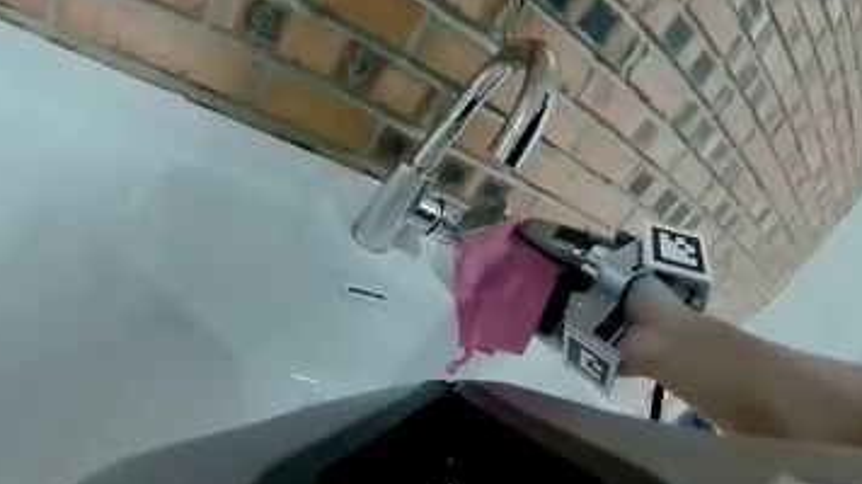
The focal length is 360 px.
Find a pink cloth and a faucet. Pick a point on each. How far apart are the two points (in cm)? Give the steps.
Pink cloth: at (504, 284), depth ≈ 36.6 cm
Faucet: at (403, 202), depth ≈ 36.9 cm
Difference across the image ≈ 13.4 cm
Depth difference = 36.9 − 36.6 = 0.3 cm
Straight-line distance = √(difference across the image² + depth difference²) = √(13.4² + 0.3²) = 13.4 cm
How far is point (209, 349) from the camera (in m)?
0.249
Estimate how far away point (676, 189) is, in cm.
56.4
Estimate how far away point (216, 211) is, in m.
0.318
